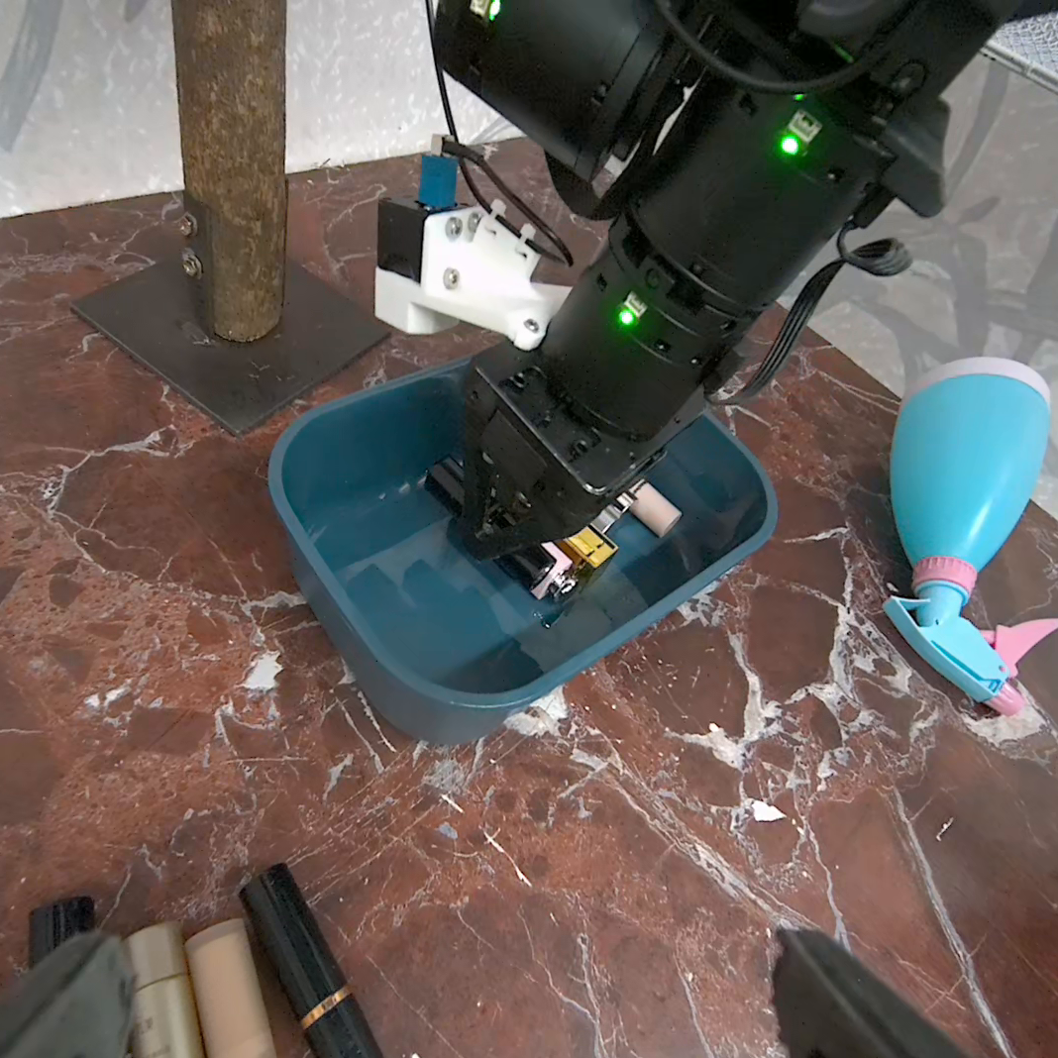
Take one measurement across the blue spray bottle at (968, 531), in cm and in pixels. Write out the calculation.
Physical span ≈ 21.2 cm
Edge pixels: (957, 361), (980, 702)
Apparent span = √((980 - 957)² + (702 - 361)²) = 342 px
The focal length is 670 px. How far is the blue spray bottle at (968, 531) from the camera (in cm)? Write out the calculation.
Distance from the camera = focal length · physical span / apparent span = 670 · 21.2 / 342 = 41.5 cm
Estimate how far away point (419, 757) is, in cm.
30.2
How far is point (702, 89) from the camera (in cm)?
18.3
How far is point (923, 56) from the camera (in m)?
0.14
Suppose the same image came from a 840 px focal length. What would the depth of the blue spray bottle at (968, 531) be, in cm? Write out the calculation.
Distance from the camera = focal length · physical span / apparent span = 840 · 21.2 / 342 = 52.1 cm
